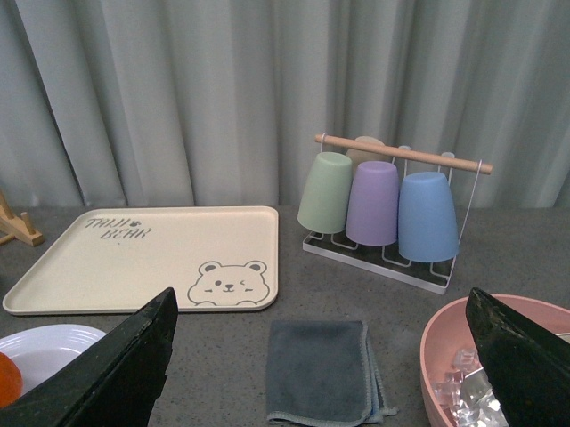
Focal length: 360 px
Say the move that gets the fingers lined up with the grey cloth at pixel (323, 382). (in cm) A rough figure will do. -> right by 3 cm, down by 27 cm
The grey cloth at pixel (323, 382): how far in front of the fingers, along the direction the hand points in cm? A rough figure will do. -> 16 cm
